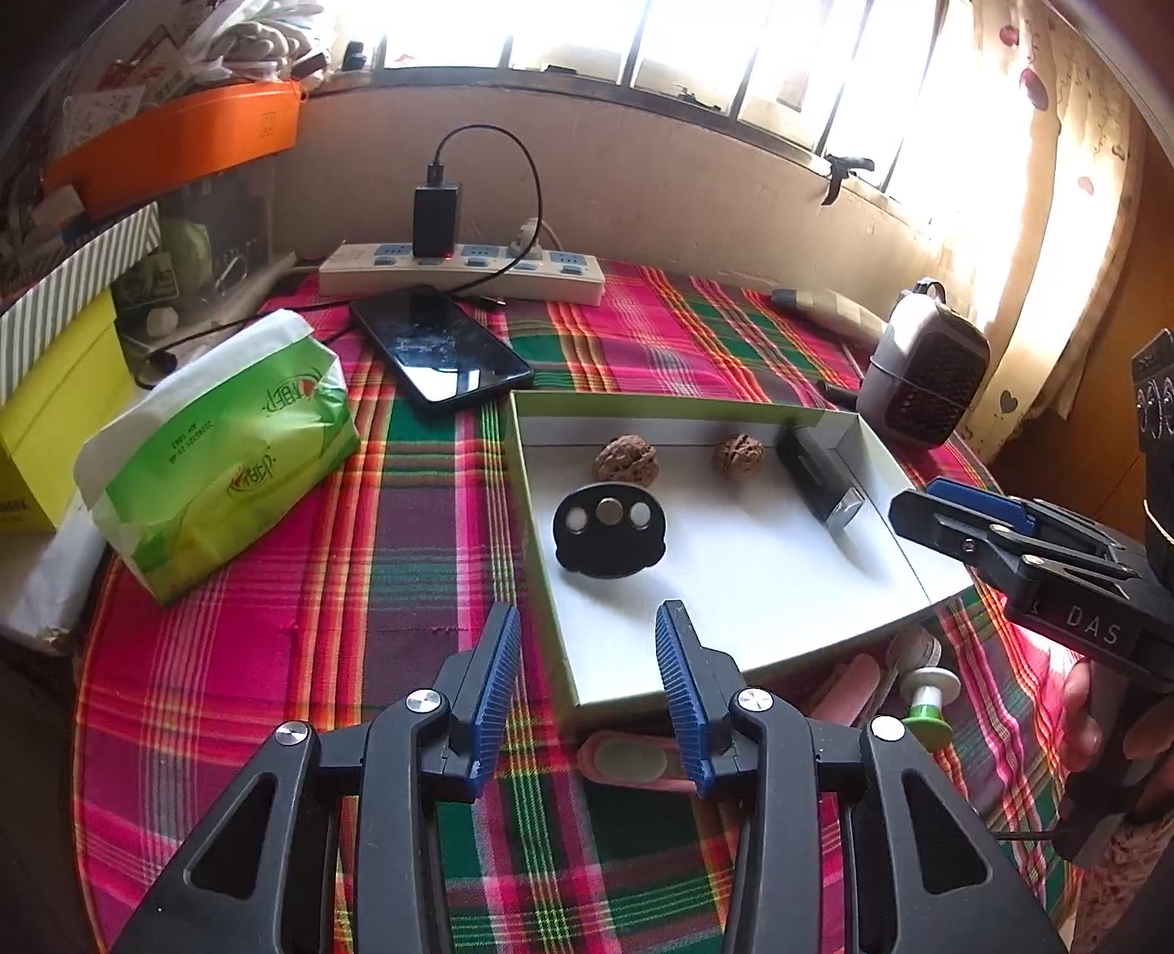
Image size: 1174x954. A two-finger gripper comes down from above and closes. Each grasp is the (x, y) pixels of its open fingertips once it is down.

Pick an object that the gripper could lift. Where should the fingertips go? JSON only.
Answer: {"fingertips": [[689, 468], [769, 474]]}

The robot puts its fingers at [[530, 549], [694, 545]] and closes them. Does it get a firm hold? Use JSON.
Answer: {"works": false, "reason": "blocked"}

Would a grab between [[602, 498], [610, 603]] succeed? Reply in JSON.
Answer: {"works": true}

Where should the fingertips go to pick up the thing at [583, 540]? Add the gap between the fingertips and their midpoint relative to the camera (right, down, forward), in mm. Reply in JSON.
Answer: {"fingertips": [[552, 481], [677, 613]], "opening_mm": 84, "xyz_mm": [10, 19, 196]}

